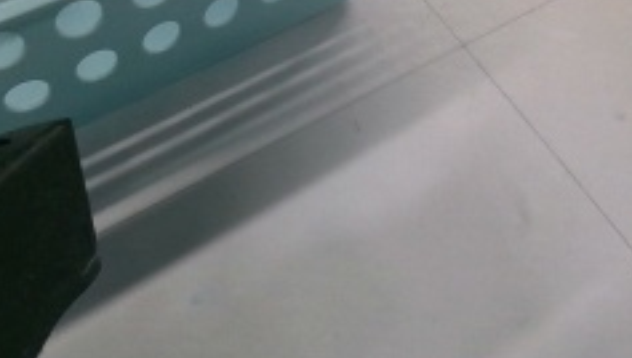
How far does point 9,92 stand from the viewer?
0.381 feet

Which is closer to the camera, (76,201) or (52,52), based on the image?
(76,201)

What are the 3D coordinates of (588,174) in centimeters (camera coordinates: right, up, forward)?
(7.2, 0.1, 15.0)

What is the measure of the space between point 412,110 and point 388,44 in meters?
0.022

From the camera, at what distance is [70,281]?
8.2cm

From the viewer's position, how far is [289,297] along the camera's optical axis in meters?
0.128

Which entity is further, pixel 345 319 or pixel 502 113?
pixel 502 113

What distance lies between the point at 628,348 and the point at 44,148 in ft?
0.423

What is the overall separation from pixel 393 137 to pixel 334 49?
30 mm

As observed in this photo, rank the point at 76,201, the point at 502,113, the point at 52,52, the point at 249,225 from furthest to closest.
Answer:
the point at 502,113 > the point at 249,225 > the point at 52,52 > the point at 76,201

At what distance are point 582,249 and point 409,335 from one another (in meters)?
0.050

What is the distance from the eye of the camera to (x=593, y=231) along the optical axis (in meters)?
0.143

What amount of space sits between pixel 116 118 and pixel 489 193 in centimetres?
9.4

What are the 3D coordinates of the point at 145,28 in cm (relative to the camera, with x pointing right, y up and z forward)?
(-3.5, 3.1, 12.3)

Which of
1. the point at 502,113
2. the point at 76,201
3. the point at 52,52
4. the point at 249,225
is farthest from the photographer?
the point at 502,113

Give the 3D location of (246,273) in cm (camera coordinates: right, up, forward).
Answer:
(-1.5, -2.1, 13.0)

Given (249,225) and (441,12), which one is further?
(441,12)

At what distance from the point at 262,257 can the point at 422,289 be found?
0.037 meters

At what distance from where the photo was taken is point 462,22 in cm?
16.7

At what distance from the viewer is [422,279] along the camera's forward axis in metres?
0.133

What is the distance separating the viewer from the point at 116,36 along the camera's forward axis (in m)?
0.120

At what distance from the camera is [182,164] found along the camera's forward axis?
140 mm

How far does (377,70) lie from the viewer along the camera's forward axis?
157mm
